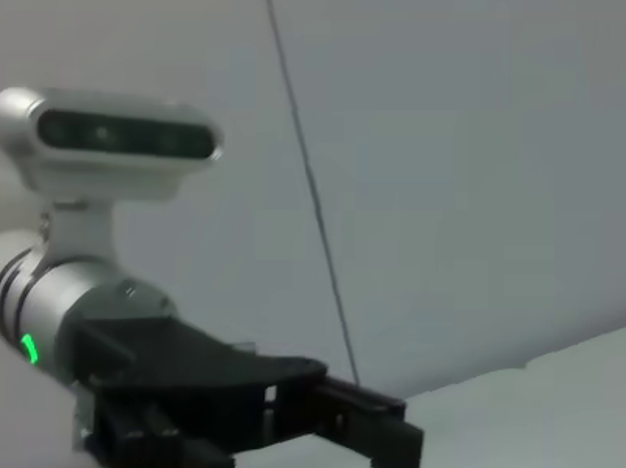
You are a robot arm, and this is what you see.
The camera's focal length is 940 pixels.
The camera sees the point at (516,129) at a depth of 90.7 cm.
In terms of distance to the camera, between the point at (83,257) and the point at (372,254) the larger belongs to the point at (372,254).
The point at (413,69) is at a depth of 87.1 cm.
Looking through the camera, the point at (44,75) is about 77.9 cm away.
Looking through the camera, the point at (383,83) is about 86.5 cm away.
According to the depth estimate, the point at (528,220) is 92.1 cm from the camera.
